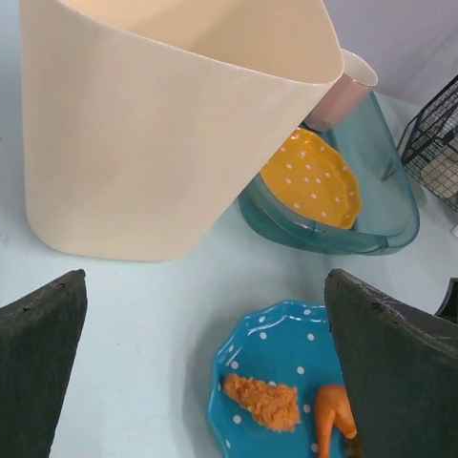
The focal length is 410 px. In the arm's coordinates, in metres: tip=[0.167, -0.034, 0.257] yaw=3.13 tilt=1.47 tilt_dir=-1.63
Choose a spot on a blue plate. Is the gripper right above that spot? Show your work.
Blue plate: at (278, 350)
Going straight down, the gripper lands at: (99, 409)
Error right in the image ≈ 0.175 m
Error up in the image ≈ 0.066 m
Image right, in the arm's axes = (cos(yaw), sin(yaw)) = (cos(3.13), sin(3.13)) = (-1.000, 0.012)
Image up, in the arm's axes = (-sin(yaw), cos(yaw)) = (-0.012, -1.000)
Move = error right × image right + error up × image up = 0.175 × (-1.000, 0.012) + 0.066 × (-0.012, -1.000) = (-0.176, -0.064) m
Target = tip + move = (0.167, -0.034) + (-0.176, -0.064) = (-0.009, -0.098) m
Distance to move = √((-0.176)² + (-0.064)²) = 0.187 m
Lined up (within 0.02 m)? 0.187 ≥ 0.02, so no
